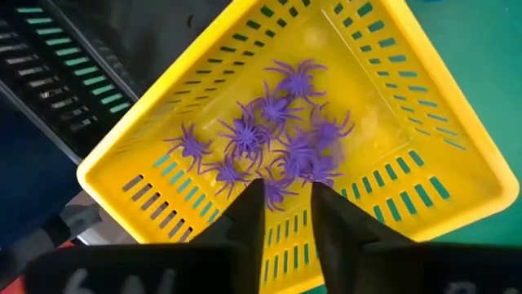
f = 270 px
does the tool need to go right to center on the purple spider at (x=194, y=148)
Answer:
no
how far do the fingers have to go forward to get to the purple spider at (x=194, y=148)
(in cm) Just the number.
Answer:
4.1
